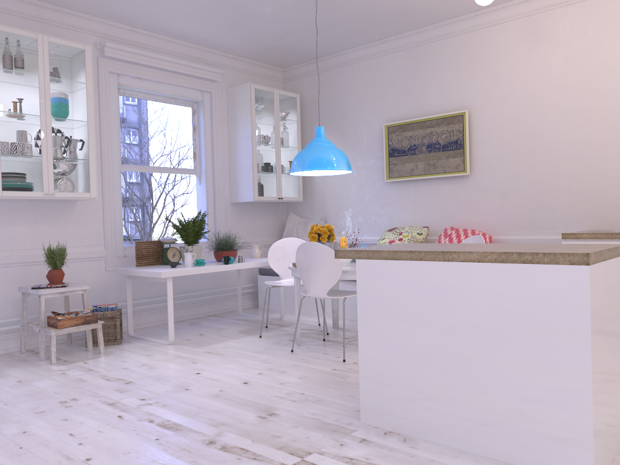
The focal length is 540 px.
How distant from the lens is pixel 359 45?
596cm

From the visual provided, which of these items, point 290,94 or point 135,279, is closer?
point 135,279

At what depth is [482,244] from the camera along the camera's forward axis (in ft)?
9.08

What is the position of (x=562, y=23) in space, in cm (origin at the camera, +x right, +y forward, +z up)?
(219, 465, 181)

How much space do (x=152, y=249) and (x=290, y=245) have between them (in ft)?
4.30

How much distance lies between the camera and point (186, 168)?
5.93 meters

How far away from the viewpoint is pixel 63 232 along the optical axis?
4.77 m

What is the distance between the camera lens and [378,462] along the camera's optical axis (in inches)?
85.9

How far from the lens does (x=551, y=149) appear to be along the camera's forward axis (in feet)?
15.6

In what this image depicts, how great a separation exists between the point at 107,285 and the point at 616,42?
492 centimetres

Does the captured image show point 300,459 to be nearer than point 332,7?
Yes

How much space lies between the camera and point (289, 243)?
5104 millimetres

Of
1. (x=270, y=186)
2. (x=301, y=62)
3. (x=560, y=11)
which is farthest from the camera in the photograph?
(x=301, y=62)

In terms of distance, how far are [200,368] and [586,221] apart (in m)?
3.39

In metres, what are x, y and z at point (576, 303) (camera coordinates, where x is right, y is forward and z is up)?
(0.97, 1.95, -0.26)

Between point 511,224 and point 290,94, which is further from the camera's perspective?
point 290,94

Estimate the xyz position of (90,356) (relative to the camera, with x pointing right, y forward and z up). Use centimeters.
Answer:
(-169, 413, -96)

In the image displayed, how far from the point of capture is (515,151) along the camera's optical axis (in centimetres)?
496

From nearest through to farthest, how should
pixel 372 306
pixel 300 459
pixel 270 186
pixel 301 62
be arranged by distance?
pixel 300 459
pixel 372 306
pixel 270 186
pixel 301 62

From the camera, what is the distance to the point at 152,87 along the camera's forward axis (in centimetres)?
549

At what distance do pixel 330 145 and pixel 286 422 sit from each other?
2590 millimetres

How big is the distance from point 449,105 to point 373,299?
3.43 m

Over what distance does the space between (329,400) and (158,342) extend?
2101mm
